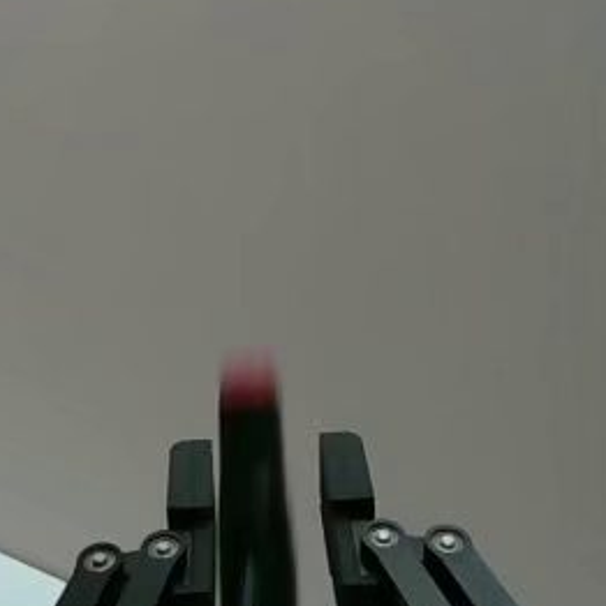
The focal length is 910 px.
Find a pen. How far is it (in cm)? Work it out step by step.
Position in the image: (250, 486)
Opposite edges: (218, 507), (287, 504)
Span in pixels = sqrt((287 - 218)^2 + (507 - 504)^2) = 69 px
Physical span: about 1.2 cm
Distance from the camera = focal length * physical span / span in pixels = 910 * 1.2 / 69 = 15.8 cm
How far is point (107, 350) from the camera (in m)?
0.470
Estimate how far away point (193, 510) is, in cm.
14.5
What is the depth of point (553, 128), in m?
0.345
